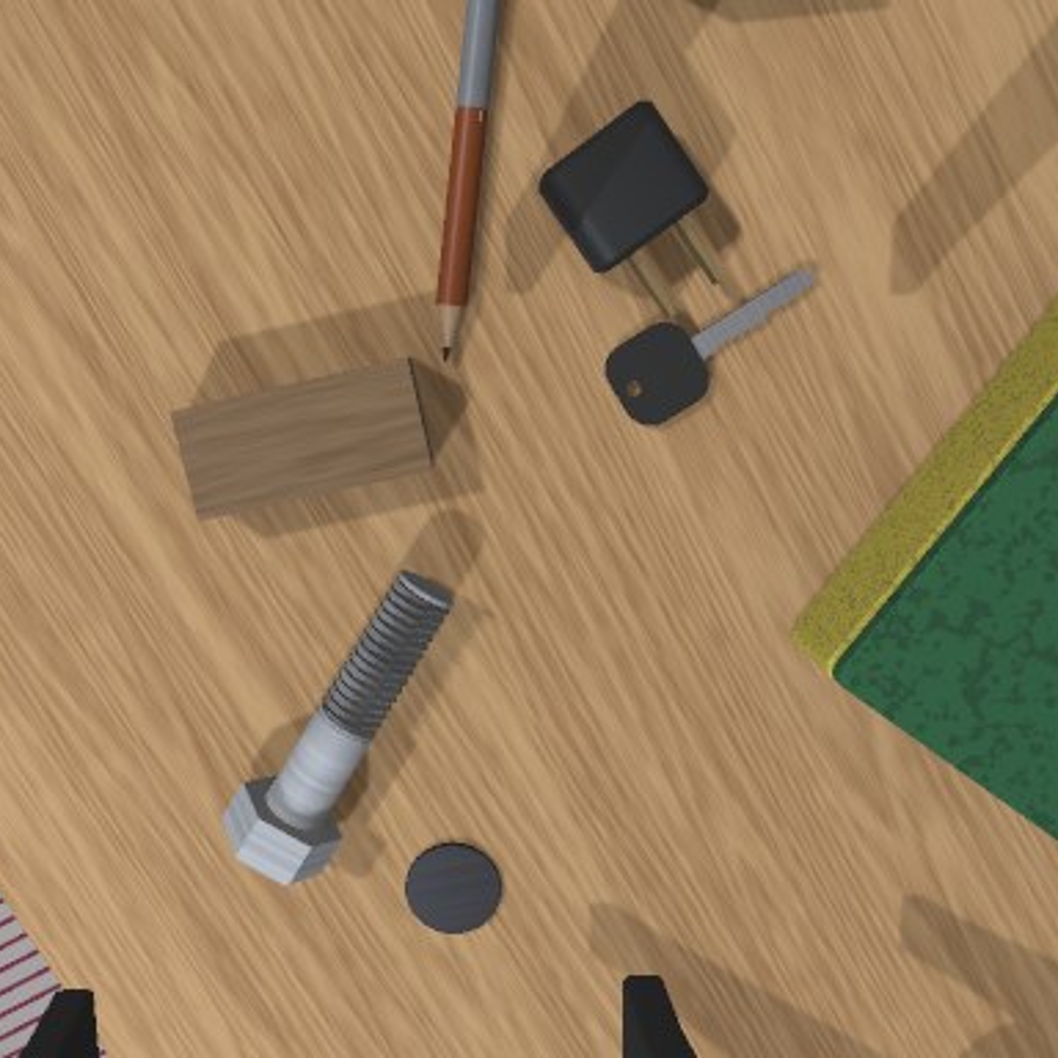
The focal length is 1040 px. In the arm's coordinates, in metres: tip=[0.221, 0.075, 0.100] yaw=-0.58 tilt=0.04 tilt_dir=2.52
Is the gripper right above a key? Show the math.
Key: pixel (681, 356)
Spot straight below the gripper: (405, 706)
Gap right in the picture ≈ 0.069 m
Gap up in the picture ≈ 0.087 m
Picture right, in the arm's axes = (cos(yaw), sin(yaw)) = (cos(-0.58), sin(-0.58)) = (0.836, -0.548)
Picture up, in the arm's axes = (-sin(yaw), cos(yaw)) = (0.548, 0.836)
Move = gap right · picture right + gap up · picture up = 0.069 · (0.836, -0.548) + 0.087 · (0.548, 0.836) = (0.105, 0.035) m
New position = tip + move = (0.221, 0.075) + (0.105, 0.035) = (0.326, 0.110) m
Distance to move = √(0.105² + 0.035²) = 0.111 m
Lined up (within 0.02 m)? 0.111 ≥ 0.02, so no
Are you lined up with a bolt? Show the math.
Bolt: pixel (334, 739)
Spot straight below the gripper: (405, 706)
Gap right in the picture ≈ -0.016 m
Gap up in the picture ≈ -0.001 m
Picture right, in the arm's axes = (cos(yaw), sin(yaw)) = (cos(-0.58), sin(-0.58)) = (0.836, -0.548)
Picture up, in the arm's axes = (-sin(yaw), cos(yaw)) = (0.548, 0.836)
Move = gap right · picture right + gap up · picture up = -0.016 · (0.836, -0.548) + (-0.001) · (0.548, 0.836) = (-0.014, 0.008) m
New position = tip + move = (0.221, 0.075) + (-0.014, 0.008) = (0.207, 0.083) m
Distance to move = √((-0.014)² + 0.008²) = 0.016 m
Lined up (within 0.02 m)? 0.016 < 0.02, so yes
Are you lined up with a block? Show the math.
Block: pixel (304, 439)
Spot straight below the gripper: (405, 706)
Gap right in the picture ≈ -0.020 m
Gap up in the picture ≈ 0.071 m
Picture right, in the arm's axes = (cos(yaw), sin(yaw)) = (cos(-0.58), sin(-0.58)) = (0.836, -0.548)
Picture up, in the arm's axes = (-sin(yaw), cos(yaw)) = (0.548, 0.836)
Move = gap right · picture right + gap up · picture up = -0.020 · (0.836, -0.548) + 0.071 · (0.548, 0.836) = (0.022, 0.070) m
New position = tip + move = (0.221, 0.075) + (0.022, 0.070) = (0.243, 0.145) m
Distance to move = √(0.022² + 0.070²) = 0.073 m
Lined up (within 0.02 m)? 0.073 ≥ 0.02, so no
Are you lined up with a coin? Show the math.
Coin: pixel (453, 888)
Spot straight below the gripper: (405, 706)
Gap right in the picture ≈ 0.011 m
Gap up in the picture ≈ -0.050 m
Picture right, in the arm's axes = (cos(yaw), sin(yaw)) = (cos(-0.58), sin(-0.58)) = (0.836, -0.548)
Picture up, in the arm's axes = (-sin(yaw), cos(yaw)) = (0.548, 0.836)
Move = gap right · picture right + gap up · picture up = 0.011 · (0.836, -0.548) + (-0.050) · (0.548, 0.836) = (-0.018, -0.048) m
New position = tip + move = (0.221, 0.075) + (-0.018, -0.048) = (0.203, 0.027) m
Distance to move = √((-0.018)² + (-0.048)²) = 0.051 m
Lined up (within 0.02 m)? 0.051 ≥ 0.02, so no
